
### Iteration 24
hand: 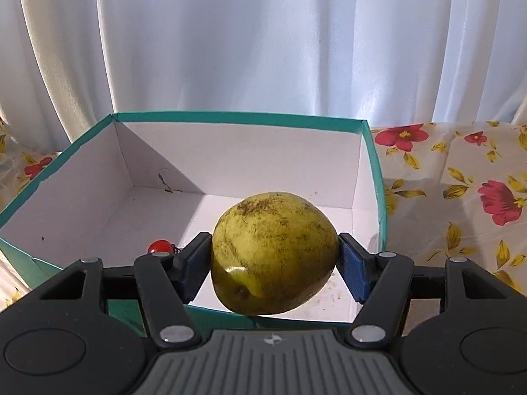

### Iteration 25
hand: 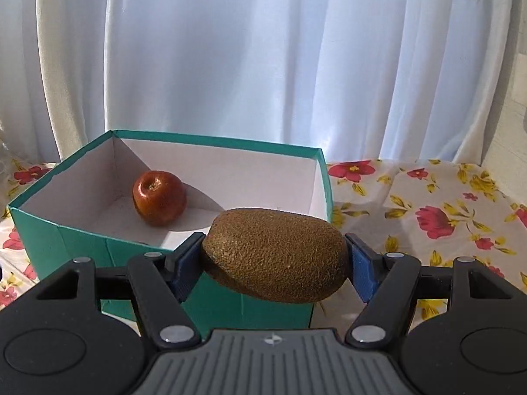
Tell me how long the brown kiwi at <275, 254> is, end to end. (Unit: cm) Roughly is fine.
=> About 6 centimetres

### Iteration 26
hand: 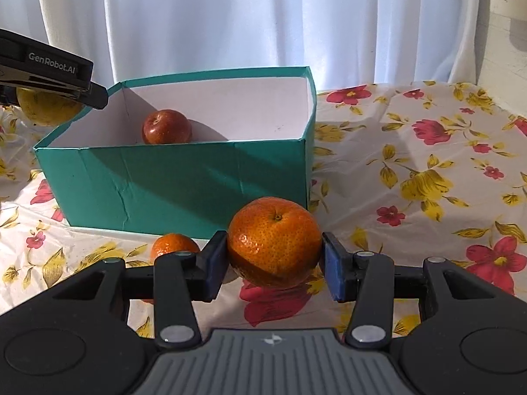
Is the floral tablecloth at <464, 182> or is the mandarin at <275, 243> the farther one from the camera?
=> The floral tablecloth
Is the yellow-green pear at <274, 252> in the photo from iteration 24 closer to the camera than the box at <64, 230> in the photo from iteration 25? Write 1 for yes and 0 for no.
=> 1

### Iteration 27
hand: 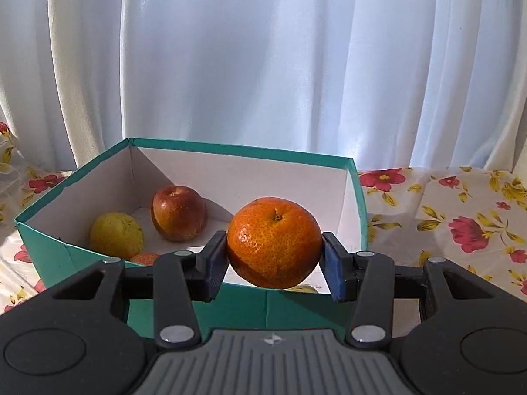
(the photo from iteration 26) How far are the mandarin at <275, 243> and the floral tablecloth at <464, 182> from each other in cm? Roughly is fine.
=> About 33 centimetres
